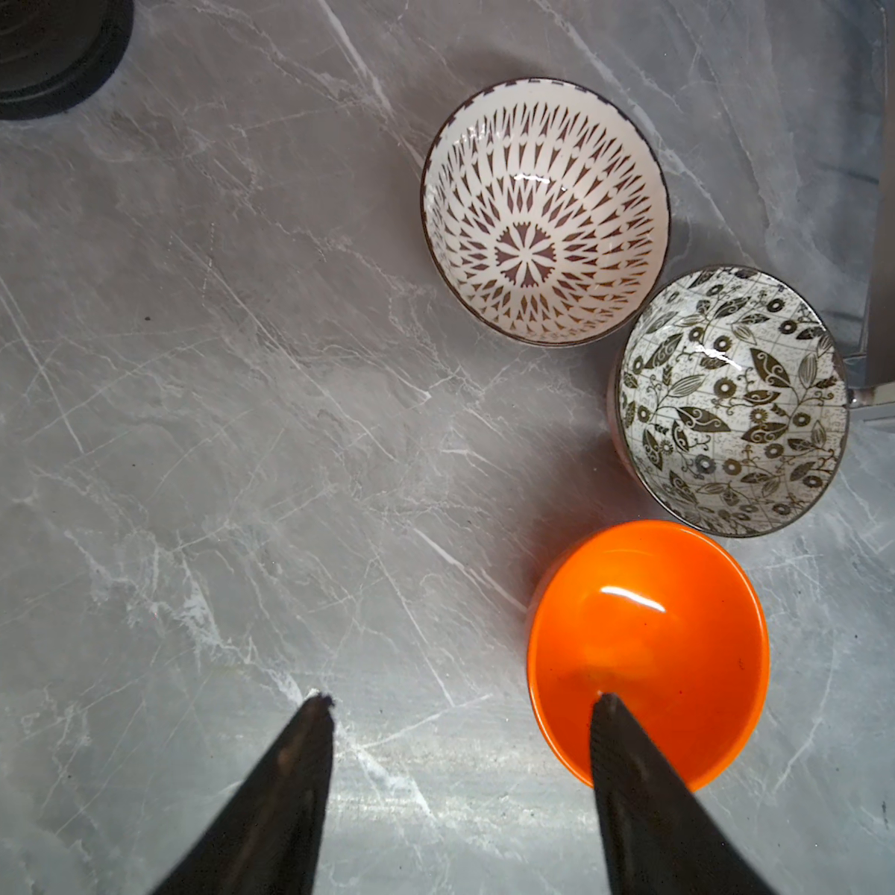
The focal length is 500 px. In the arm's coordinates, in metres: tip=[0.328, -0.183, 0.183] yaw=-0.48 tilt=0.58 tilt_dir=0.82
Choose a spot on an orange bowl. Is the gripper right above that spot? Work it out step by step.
Orange bowl: at (658, 635)
Spot straight below the gripper: (409, 575)
Error right in the picture ~ 0.124 m
Error up in the picture ~ -0.028 m
Picture right, in the arm's axes = (cos(yaw), sin(yaw)) = (cos(-0.48), sin(-0.48)) = (0.887, -0.462)
Picture up, in the arm's axes = (-sin(yaw), cos(yaw)) = (0.462, 0.887)
Move = error right * picture right + error up * picture up = 0.124 * (0.887, -0.462) + (-0.028) * (0.462, 0.887) = (0.097, -0.082) m
Goal = tip + move = (0.328, -0.183) + (0.097, -0.082) = (0.425, -0.265) m
Distance to move = sqrt(0.097**2 + (-0.082)**2) = 0.127 m
Lined up (within 0.02 m)? 0.127 >= 0.02, so no
